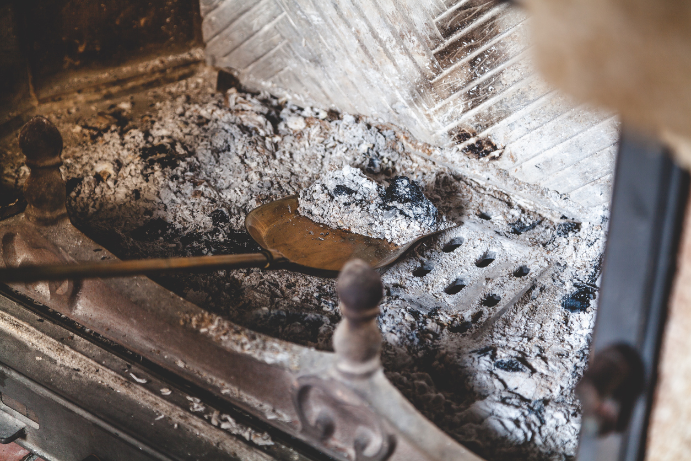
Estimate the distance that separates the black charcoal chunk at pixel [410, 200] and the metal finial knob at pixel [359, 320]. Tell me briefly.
About 194 mm apart.
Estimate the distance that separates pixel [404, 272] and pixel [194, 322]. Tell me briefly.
About 167 mm apart.
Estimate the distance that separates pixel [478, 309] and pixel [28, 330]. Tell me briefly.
About 291 mm apart.
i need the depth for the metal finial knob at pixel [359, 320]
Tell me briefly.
Its depth is about 373 mm.
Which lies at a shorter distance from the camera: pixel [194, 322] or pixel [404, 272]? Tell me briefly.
Should be pixel [194, 322].
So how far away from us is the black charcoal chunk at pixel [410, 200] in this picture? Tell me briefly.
Approximately 552 mm.
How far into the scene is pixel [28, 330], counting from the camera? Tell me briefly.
Somewhere near 484 mm.
